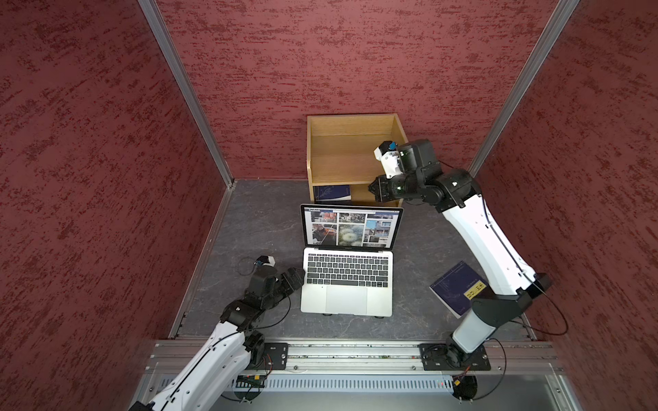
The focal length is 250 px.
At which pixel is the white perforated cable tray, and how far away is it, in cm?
(270, 382), 71.9 cm
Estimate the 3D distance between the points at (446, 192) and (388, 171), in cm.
17.9
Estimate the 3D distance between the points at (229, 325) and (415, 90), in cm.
94.0
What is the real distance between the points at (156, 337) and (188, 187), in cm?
51.1
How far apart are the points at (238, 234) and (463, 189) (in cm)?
88.3
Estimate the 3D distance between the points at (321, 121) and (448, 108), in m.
0.503
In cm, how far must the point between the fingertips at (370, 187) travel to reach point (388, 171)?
10.9
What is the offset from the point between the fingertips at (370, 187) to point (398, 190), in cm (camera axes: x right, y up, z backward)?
4.9, -1.4, 13.0
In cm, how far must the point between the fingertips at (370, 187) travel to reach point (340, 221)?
14.1
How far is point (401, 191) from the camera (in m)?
0.572
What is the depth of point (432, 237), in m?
1.035
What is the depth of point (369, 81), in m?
0.884
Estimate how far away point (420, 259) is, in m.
0.970
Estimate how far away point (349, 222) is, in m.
0.760
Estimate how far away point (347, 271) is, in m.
0.845
